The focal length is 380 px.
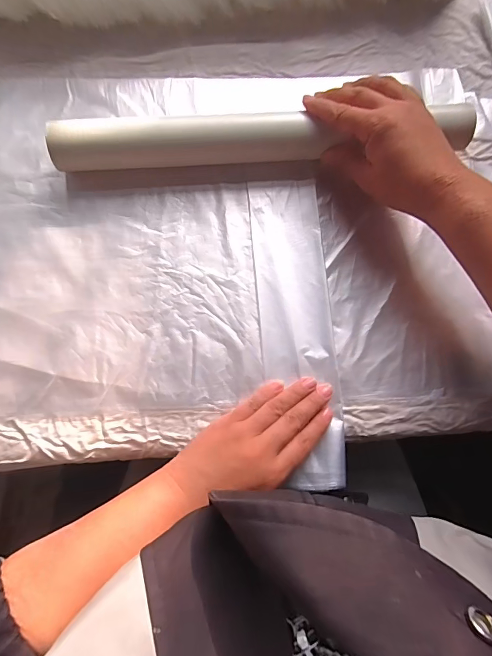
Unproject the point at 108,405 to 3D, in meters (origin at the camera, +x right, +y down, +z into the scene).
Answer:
(-0.113, 0.063, 0.314)

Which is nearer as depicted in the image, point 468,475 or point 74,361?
point 74,361

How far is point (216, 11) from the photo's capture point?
37.9cm

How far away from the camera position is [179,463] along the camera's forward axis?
0.958 feet

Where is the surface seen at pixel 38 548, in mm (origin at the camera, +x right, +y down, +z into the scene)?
(-133, 141, 245)

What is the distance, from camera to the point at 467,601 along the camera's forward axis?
0.447ft

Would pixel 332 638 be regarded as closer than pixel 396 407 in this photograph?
Yes

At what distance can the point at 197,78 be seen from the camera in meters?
0.368

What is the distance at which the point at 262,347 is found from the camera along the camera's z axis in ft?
1.071

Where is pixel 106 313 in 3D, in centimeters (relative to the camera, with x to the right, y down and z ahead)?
(-11.9, -1.2, 32.6)

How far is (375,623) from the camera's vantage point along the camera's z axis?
12.2 centimetres

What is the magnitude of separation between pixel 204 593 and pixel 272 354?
178mm

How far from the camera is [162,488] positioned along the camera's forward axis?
0.903ft

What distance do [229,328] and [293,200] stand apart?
0.134 m

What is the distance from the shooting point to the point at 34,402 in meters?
0.311

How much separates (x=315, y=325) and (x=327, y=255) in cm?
6.5

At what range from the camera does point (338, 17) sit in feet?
1.268

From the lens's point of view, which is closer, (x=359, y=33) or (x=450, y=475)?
(x=359, y=33)

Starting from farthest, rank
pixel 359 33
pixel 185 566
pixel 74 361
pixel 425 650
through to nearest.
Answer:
pixel 359 33
pixel 74 361
pixel 185 566
pixel 425 650

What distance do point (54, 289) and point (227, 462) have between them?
0.204 m

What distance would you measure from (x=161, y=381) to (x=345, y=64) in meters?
0.352

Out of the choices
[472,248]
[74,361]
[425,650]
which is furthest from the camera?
[74,361]

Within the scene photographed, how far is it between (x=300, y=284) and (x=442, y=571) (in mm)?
235
